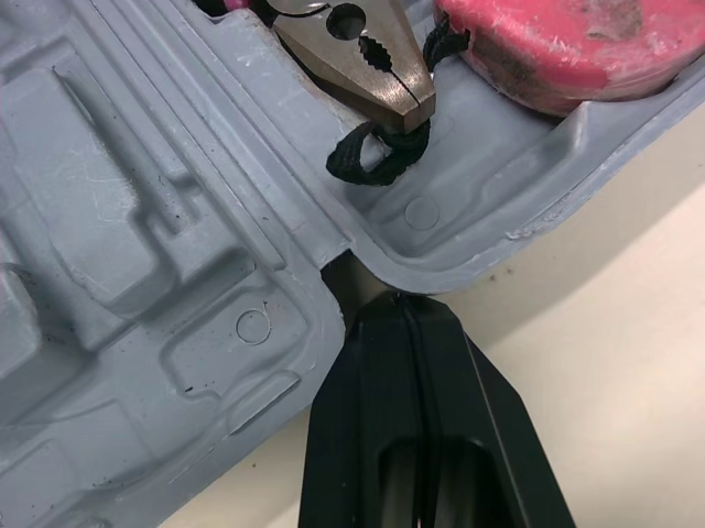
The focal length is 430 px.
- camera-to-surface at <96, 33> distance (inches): 4
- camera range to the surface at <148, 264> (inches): 4
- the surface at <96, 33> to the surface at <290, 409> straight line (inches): 4
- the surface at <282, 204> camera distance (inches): 4
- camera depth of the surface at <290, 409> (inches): 3
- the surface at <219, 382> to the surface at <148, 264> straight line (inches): 1
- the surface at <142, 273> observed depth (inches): 4
